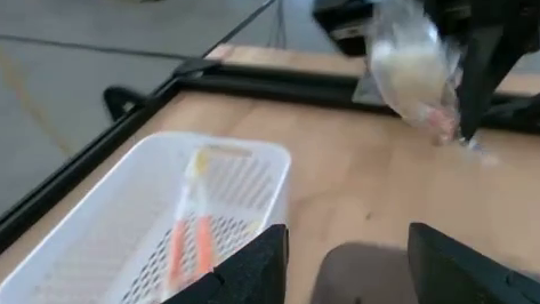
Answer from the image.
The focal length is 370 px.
Operator: Find the depth of point (x=194, y=42). Use meters. Just the number.
Robot: 2.93
Operator: Check whether the distance from the camera to point (x=180, y=44) exceeds 6.6 metres. Yes or no?
Robot: no
Operator: I'm wondering how far point (x=194, y=42) is from point (x=243, y=228). Use meters. Just the number.
Robot: 2.77
Operator: Which lies at the greater depth: point (x=7, y=150) or point (x=10, y=287)?
Robot: point (x=7, y=150)
